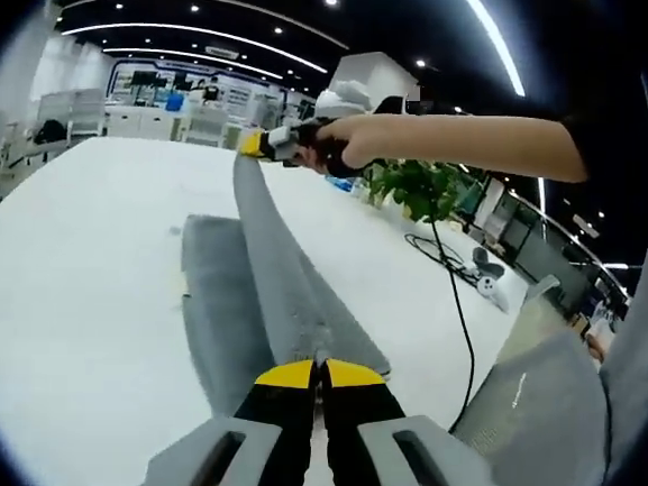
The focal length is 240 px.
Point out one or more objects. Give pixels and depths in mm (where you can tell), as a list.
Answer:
- white table [79,272]
- grey towel [219,300]: 246 mm
- green plant [421,189]: 757 mm
- grey seat [538,401]
- black cable [462,317]

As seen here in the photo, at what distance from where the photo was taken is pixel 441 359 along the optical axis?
0.290 m

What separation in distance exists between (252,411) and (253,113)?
13.023ft

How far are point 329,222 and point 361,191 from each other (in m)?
0.424

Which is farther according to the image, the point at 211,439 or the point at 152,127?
the point at 152,127

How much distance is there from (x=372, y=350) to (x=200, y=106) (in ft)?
9.625

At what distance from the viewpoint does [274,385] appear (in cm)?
7.9

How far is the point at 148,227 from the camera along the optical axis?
0.977ft

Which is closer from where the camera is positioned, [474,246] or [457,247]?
[457,247]

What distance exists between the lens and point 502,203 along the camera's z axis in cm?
494.6

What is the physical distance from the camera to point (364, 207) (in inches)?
36.57

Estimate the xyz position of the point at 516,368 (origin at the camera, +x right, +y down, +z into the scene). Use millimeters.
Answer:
(329, 211, 264)

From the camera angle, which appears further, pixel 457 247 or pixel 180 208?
pixel 457 247

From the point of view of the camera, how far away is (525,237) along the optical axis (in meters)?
4.428

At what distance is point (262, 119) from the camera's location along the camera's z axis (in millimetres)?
3131

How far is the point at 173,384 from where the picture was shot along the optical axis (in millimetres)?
139

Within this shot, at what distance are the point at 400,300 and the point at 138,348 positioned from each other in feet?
1.290

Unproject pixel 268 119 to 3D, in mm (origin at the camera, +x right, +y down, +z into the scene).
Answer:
(-830, -1855, 3173)
